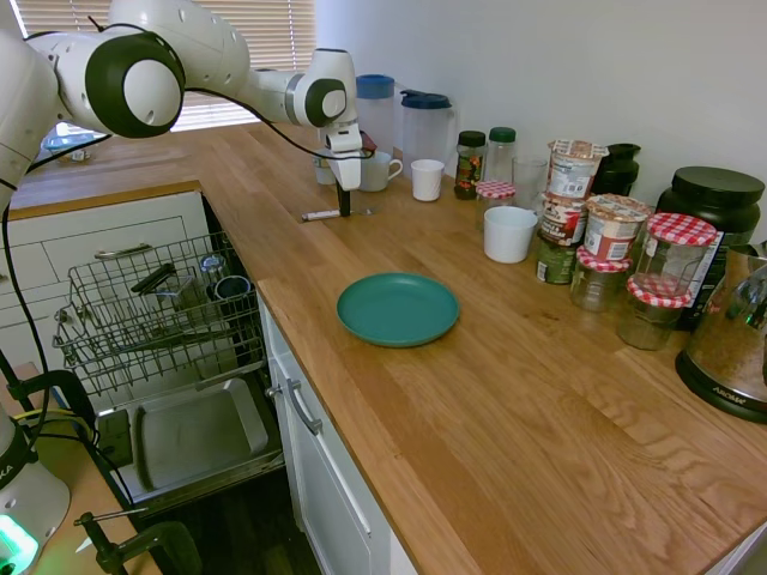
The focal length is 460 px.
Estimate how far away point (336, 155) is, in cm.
91.8
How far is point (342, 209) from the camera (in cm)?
106.5
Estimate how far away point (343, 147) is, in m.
0.910
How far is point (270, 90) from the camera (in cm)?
84.8
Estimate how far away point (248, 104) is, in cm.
86.0
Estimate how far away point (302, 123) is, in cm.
85.8
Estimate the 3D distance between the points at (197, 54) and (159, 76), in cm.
11.5
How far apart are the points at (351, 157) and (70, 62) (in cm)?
51.3
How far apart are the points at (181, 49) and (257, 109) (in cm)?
30.8
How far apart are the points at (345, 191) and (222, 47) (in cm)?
45.3
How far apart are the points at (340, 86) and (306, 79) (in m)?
0.069
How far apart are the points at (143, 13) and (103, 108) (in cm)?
14.1
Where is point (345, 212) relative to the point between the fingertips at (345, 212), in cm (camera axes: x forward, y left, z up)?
-1.1, -0.1, -0.2
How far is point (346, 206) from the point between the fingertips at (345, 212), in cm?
2.5
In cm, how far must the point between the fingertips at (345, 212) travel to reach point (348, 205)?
2.8
